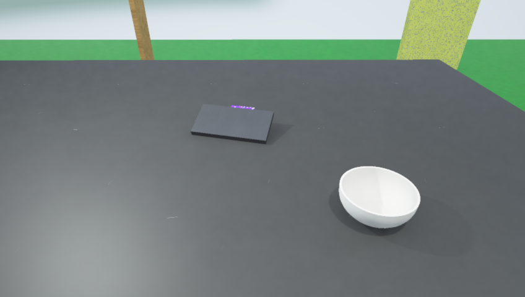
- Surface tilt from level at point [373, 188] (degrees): 47
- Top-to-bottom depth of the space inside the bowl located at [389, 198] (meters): 0.044
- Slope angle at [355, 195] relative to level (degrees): 39
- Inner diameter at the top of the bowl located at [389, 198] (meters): 0.102
